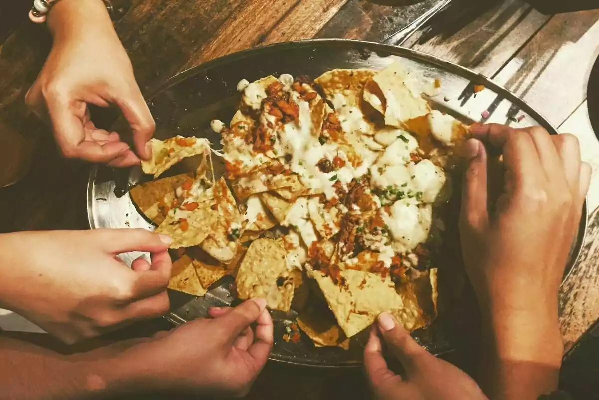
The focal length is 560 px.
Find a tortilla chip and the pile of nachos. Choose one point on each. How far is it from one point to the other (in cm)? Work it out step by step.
Tortilla chip: pixel (357, 298), depth ≈ 42.0 cm
Pile of nachos: pixel (315, 198), depth ≈ 43.9 cm
Gap in the image plane ≈ 8.1 cm
Depth gap = 43.9 - 42.0 = 1.9 cm
Distance = √(gap in the image plane² + depth gap²) = √(8.1² + 1.9²) = 8.3 cm
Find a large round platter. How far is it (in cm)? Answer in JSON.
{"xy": [220, 104], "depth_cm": 45.5}
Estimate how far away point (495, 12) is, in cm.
48.3
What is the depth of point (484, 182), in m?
0.412
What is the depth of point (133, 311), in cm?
36.8
